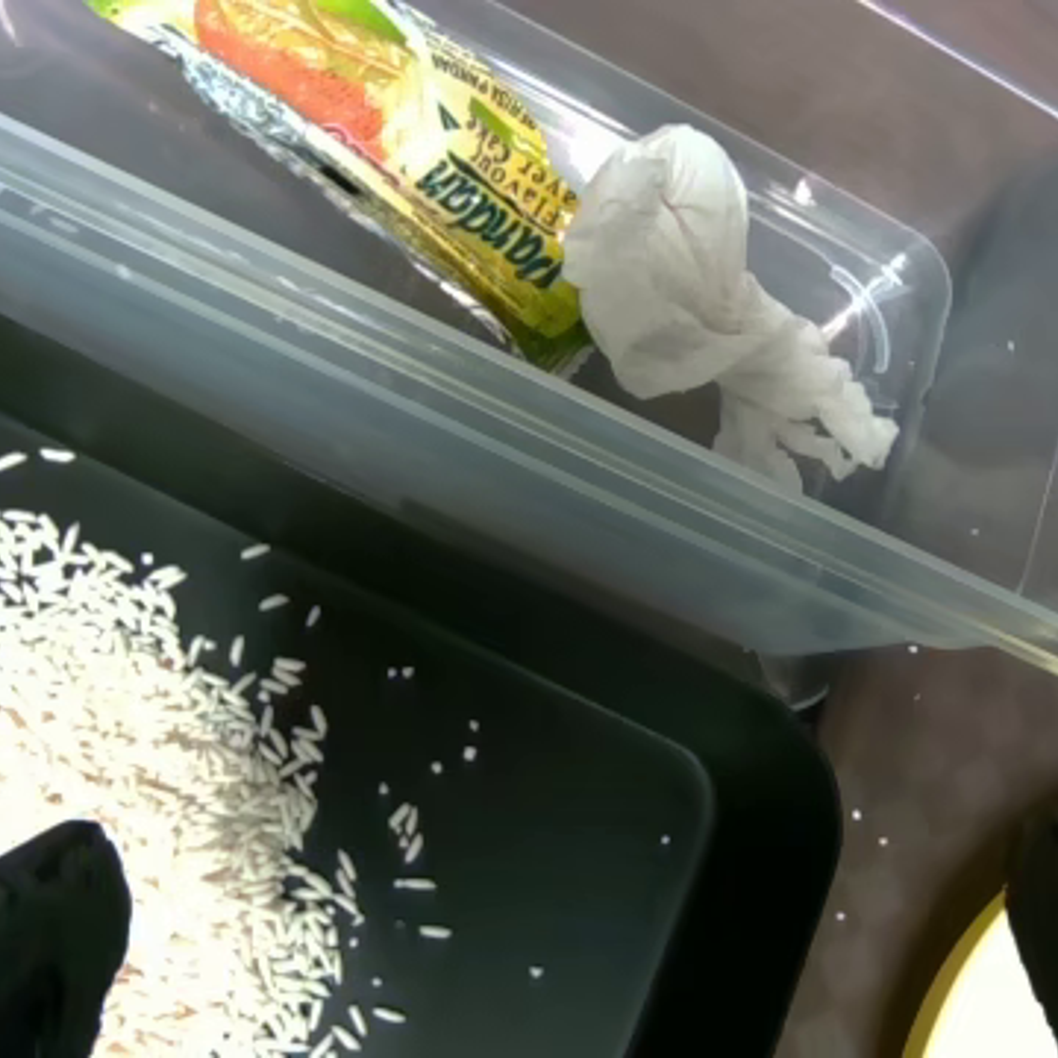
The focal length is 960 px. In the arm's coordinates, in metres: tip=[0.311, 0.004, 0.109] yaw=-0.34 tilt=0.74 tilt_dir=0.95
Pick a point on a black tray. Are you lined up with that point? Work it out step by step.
Black tray: at (633, 827)
Spot straight below the gripper: (415, 817)
Offset right in the image ≈ 0.049 m
Offset up in the image ≈ -0.002 m
Image right, in the arm's axes = (cos(yaw), sin(yaw)) = (cos(-0.34), sin(-0.34)) = (0.943, -0.333)
Image up, in the arm's axes = (-sin(yaw), cos(yaw)) = (0.333, 0.943)
Move = offset right × image right + offset up × image up = 0.049 × (0.943, -0.333) + (-0.002) × (0.333, 0.943) = (0.046, -0.018) m
Goal = tip + move = (0.311, 0.004) + (0.046, -0.018) = (0.357, -0.014) m
Length of the move = √(0.046² + (-0.018)²) = 0.049 m
Lined up (within 0.02 m)? 0.049 ≥ 0.02, so no
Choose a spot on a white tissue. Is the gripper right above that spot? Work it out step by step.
White tissue: at (686, 324)
Spot straight below the gripper: (415, 817)
Offset right in the image ≈ 0.044 m
Offset up in the image ≈ 0.097 m
Image right, in the arm's axes = (cos(yaw), sin(yaw)) = (cos(-0.34), sin(-0.34)) = (0.943, -0.333)
Image up, in the arm's axes = (-sin(yaw), cos(yaw)) = (0.333, 0.943)
Move = offset right × image right + offset up × image up = 0.044 × (0.943, -0.333) + 0.097 × (0.333, 0.943) = (0.074, 0.077) m
Goal = tip + move = (0.311, 0.004) + (0.074, 0.077) = (0.385, 0.081) m
Length of the move = √(0.074² + 0.077²) = 0.107 m
Lined up (within 0.02 m)? 0.107 ≥ 0.02, so no
